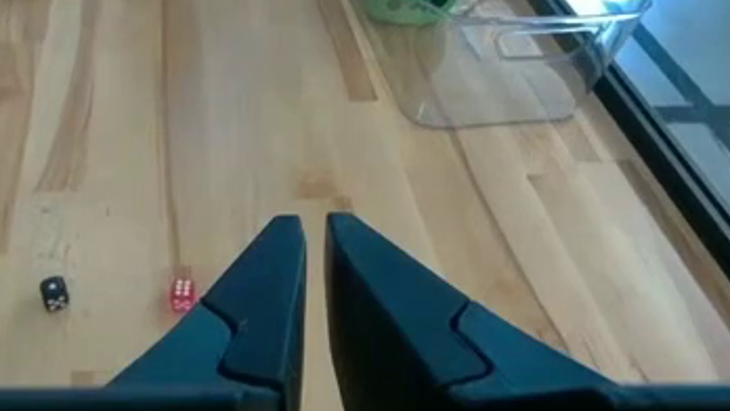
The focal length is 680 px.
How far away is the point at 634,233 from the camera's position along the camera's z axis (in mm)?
491

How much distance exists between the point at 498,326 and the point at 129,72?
495 mm

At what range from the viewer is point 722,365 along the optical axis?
17.02 inches

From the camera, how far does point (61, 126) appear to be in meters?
0.46

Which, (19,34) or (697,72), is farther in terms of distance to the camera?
(697,72)

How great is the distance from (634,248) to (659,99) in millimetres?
1717

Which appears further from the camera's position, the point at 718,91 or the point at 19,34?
the point at 718,91

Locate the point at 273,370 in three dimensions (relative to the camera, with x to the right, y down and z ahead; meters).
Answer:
(-0.008, 0.015, 0.062)

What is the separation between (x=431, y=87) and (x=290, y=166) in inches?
4.78

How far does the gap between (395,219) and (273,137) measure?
0.353ft

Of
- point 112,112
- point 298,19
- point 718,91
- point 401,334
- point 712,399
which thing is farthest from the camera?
point 718,91

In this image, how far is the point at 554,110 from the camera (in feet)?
1.82

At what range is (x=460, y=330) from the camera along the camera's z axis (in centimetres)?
7.2

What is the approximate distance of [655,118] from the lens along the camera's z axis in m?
0.55

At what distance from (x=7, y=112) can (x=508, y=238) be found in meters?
0.36

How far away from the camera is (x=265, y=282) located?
8.0cm

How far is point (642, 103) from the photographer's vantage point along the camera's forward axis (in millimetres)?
564

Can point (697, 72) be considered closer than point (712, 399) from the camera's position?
No

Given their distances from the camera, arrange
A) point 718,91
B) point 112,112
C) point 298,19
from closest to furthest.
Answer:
point 112,112 → point 298,19 → point 718,91

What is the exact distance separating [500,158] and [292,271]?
0.45 metres

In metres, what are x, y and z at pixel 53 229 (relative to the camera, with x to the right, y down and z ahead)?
(-0.194, 0.016, 0.405)

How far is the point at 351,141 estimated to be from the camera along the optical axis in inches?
19.82

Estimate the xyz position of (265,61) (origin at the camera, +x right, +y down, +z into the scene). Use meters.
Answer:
(-0.082, -0.118, 0.549)
